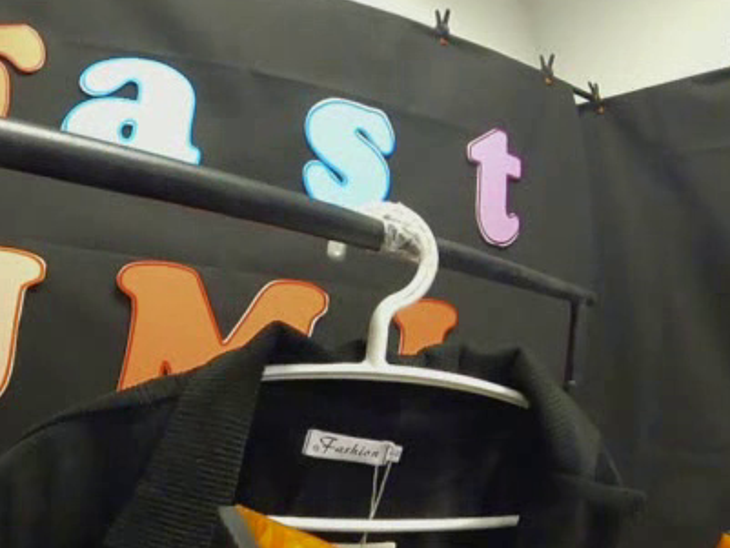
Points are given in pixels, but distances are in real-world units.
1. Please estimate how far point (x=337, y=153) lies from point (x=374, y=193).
10.7 centimeters
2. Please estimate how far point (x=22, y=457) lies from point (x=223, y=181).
19.8 centimeters
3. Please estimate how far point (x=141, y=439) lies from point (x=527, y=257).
101.2 centimeters
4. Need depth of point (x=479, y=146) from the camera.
118.6 centimeters
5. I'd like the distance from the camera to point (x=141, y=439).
26.3 centimeters
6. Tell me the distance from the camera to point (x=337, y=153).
106.4 centimeters
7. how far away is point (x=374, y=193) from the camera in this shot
109.1 centimeters
